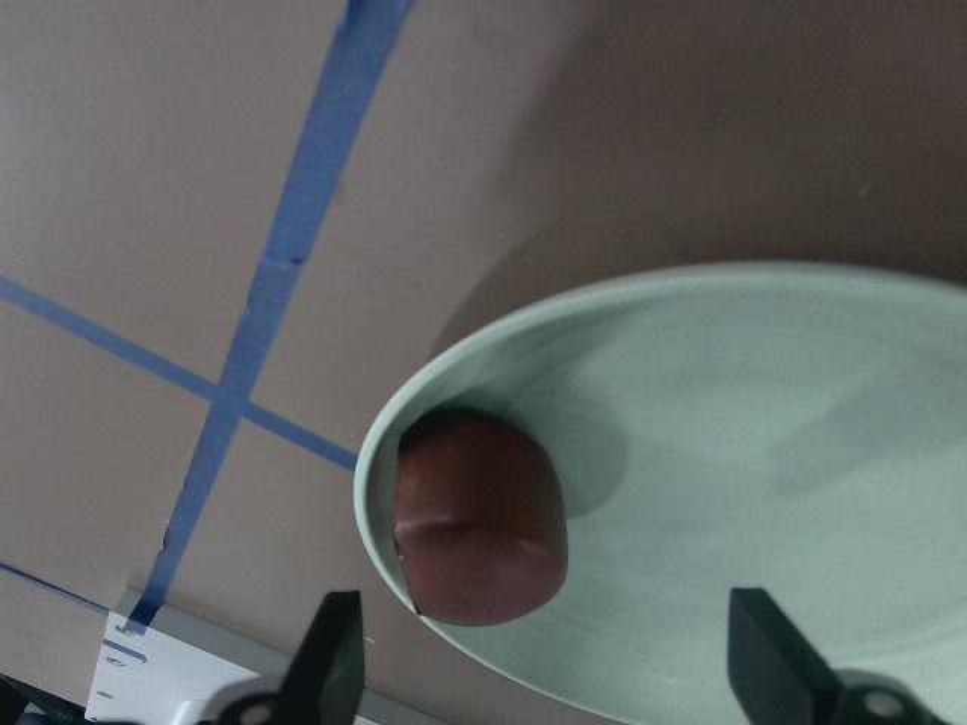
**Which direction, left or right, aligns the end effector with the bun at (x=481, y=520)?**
left

